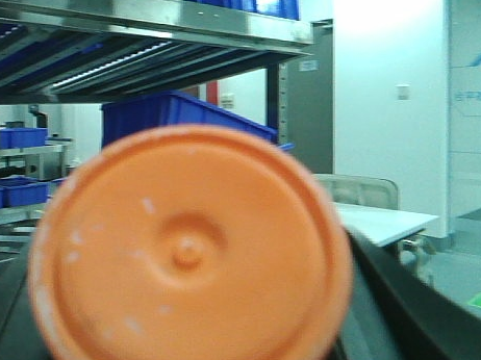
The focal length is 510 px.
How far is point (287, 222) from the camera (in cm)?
8.3
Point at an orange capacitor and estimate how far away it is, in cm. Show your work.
Position in the image: (190, 263)
Edges: (30, 256), (350, 256)
Apparent span = 350 − 30 = 320 px
Actual span ≈ 5.0 cm
Depth = focal length × actual span / apparent span = 510 × 5.0 / 320 = 8.0 cm
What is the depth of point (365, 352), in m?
0.082
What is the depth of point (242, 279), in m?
0.079
